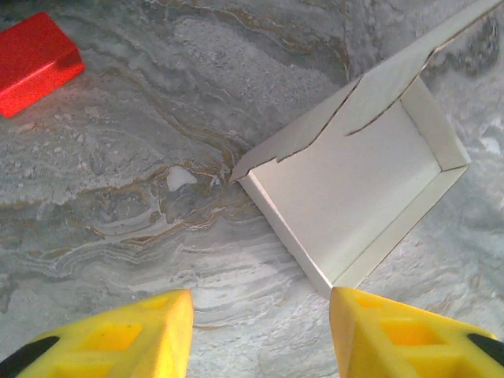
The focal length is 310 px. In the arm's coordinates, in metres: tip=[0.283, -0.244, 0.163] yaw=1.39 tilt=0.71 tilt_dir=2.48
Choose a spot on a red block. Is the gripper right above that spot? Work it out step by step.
Red block: pixel (41, 59)
Where the gripper would land: (187, 268)
Gap right in the image ≈ -0.097 m
Gap up in the image ≈ 0.127 m
Image right, in the arm's axes = (cos(yaw), sin(yaw)) = (cos(1.39), sin(1.39)) = (0.180, 0.984)
Image up, in the arm's axes = (-sin(yaw), cos(yaw)) = (-0.984, 0.180)
Move = gap right · image right + gap up · image up = -0.097 · (0.180, 0.984) + 0.127 · (-0.984, 0.180) = (-0.142, -0.073) m
New position = tip + move = (0.283, -0.244) + (-0.142, -0.073) = (0.141, -0.317) m
Length of the move = √((-0.142)² + (-0.073)²) = 0.160 m
Lined up (within 0.02 m)? 0.160 ≥ 0.02, so no
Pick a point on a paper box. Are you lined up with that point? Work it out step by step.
Paper box: pixel (342, 183)
Where the gripper would land: (187, 268)
Gap right in the image ≈ 0.136 m
Gap up in the image ≈ 0.072 m
Image right, in the arm's axes = (cos(yaw), sin(yaw)) = (cos(1.39), sin(1.39)) = (0.180, 0.984)
Image up, in the arm's axes = (-sin(yaw), cos(yaw)) = (-0.984, 0.180)
Move = gap right · image right + gap up · image up = 0.136 · (0.180, 0.984) + 0.072 · (-0.984, 0.180) = (-0.046, 0.147) m
New position = tip + move = (0.283, -0.244) + (-0.046, 0.147) = (0.237, -0.097) m
Length of the move = √((-0.046)² + 0.147²) = 0.154 m
Lined up (within 0.02 m)? 0.154 ≥ 0.02, so no
